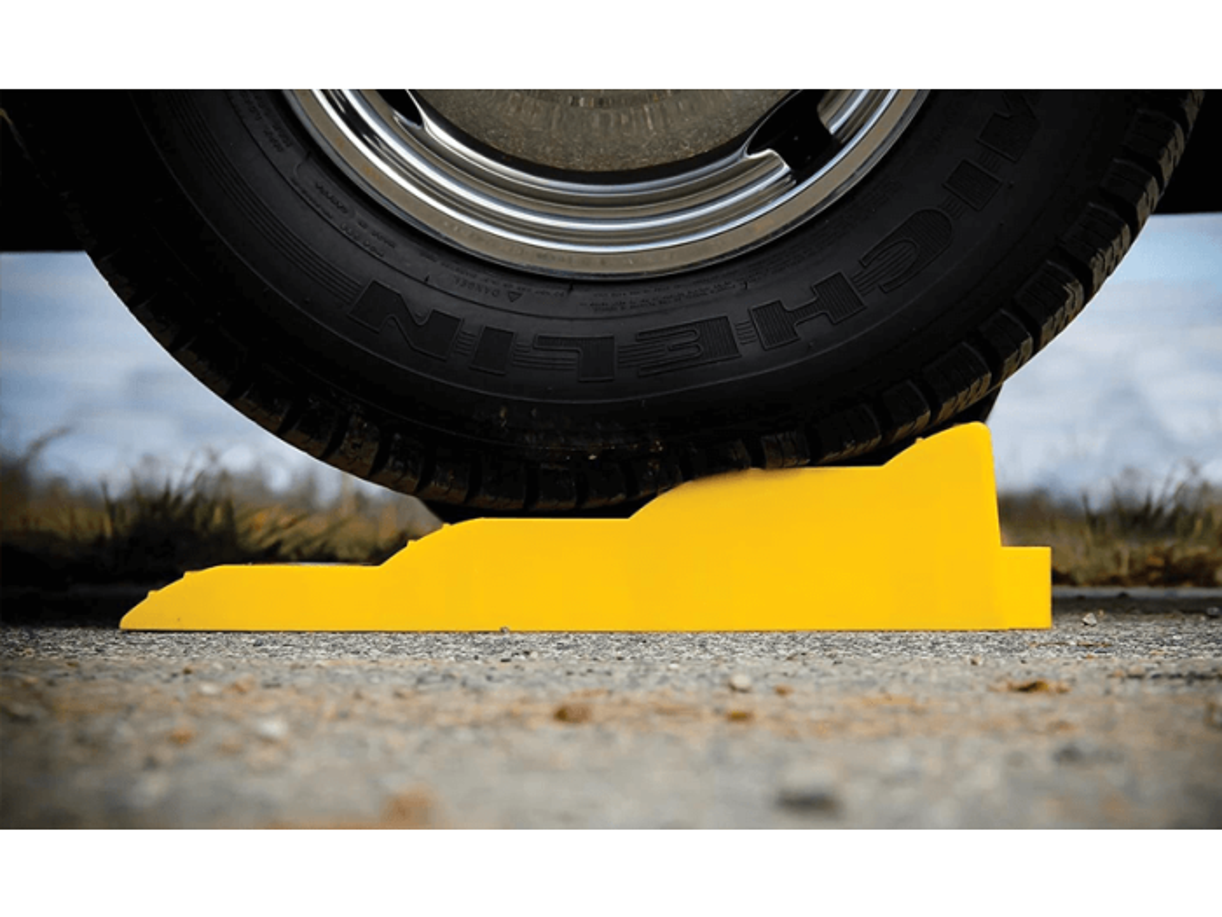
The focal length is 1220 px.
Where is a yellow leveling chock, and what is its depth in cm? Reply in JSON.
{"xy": [679, 563], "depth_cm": 71.8}
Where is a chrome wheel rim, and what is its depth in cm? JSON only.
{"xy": [608, 168], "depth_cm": 73.5}
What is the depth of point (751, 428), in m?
0.68
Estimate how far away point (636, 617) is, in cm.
72.0
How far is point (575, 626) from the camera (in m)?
0.72
